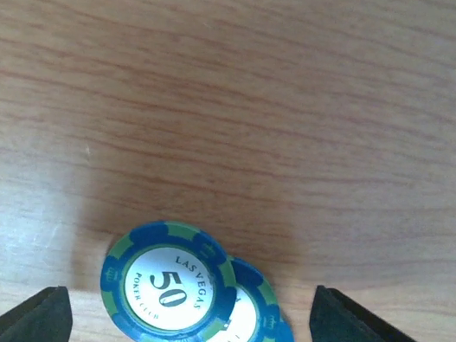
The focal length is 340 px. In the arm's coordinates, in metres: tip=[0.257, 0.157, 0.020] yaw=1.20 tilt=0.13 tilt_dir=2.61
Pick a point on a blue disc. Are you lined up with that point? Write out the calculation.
Blue disc: at (170, 280)
Going straight down, the gripper lands at: (190, 302)
Gap right in the image ≈ -0.006 m
Gap up in the image ≈ 0.006 m
Image right, in the arm's axes = (cos(yaw), sin(yaw)) = (cos(1.20), sin(1.20)) = (0.362, 0.932)
Image up, in the arm's axes = (-sin(yaw), cos(yaw)) = (-0.932, 0.362)
Move = gap right × image right + gap up × image up = -0.006 × (0.362, 0.932) + 0.006 × (-0.932, 0.362) = (-0.008, -0.003) m
New position = tip + move = (0.257, 0.157) + (-0.008, -0.003) = (0.249, 0.154) m
Distance to move = √((-0.008)² + (-0.003)²) = 0.009 m
Lined up (within 0.02 m)? 0.009 < 0.02, so yes
